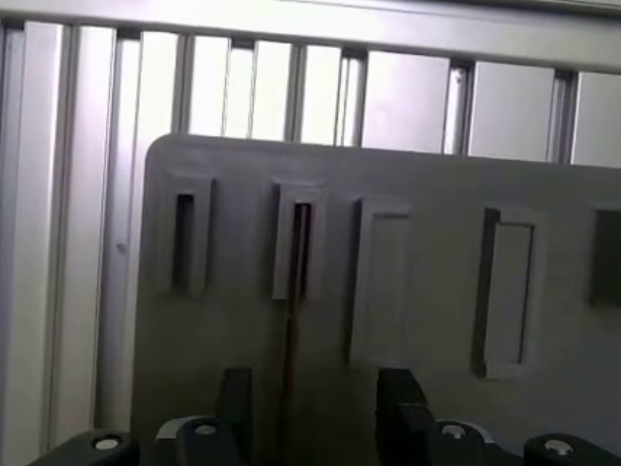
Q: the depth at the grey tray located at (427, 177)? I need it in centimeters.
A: Maybe 20.1 centimeters.
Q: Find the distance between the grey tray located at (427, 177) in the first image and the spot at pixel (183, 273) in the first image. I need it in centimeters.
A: About 9.0 centimeters, straight-line.
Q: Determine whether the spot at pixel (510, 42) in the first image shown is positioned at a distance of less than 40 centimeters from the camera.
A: yes
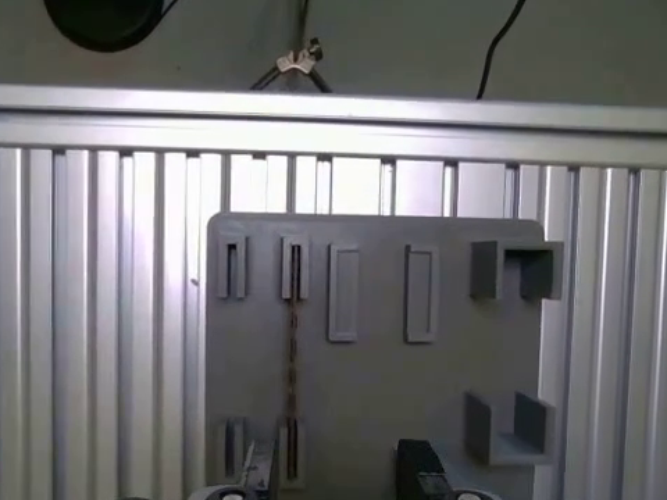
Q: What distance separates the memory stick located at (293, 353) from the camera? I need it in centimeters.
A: 32.4 centimeters, roughly.
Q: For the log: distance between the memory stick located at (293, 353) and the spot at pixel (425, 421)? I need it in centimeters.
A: ~9.3 centimeters
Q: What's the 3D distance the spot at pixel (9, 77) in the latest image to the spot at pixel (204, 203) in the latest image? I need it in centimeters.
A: Straight line: 101.1 centimeters.
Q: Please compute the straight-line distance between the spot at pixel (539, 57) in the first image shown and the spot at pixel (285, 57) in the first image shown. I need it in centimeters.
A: 9.3 centimeters or so.
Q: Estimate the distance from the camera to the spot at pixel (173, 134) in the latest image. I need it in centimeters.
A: Roughly 32.8 centimeters from the viewpoint.
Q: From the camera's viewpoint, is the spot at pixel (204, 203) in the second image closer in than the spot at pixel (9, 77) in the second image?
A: yes
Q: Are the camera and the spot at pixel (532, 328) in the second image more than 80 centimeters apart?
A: no
